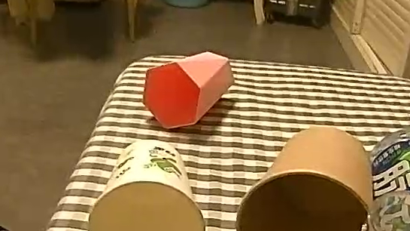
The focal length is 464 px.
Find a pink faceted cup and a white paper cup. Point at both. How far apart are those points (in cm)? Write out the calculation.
Pink faceted cup: at (187, 86), depth ≈ 42.9 cm
White paper cup: at (143, 210), depth ≈ 26.5 cm
Difference across the image ≈ 7.9 cm
Depth difference = 42.9 - 26.5 = 16.4 cm
Total distance = √(difference across the image² + depth difference²) = √(7.9² + 16.4²) = 18.2 cm
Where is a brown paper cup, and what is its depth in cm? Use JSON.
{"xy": [304, 209], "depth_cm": 32.9}
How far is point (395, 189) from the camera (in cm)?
29.0
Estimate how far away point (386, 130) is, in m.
0.47
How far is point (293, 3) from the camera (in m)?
2.39
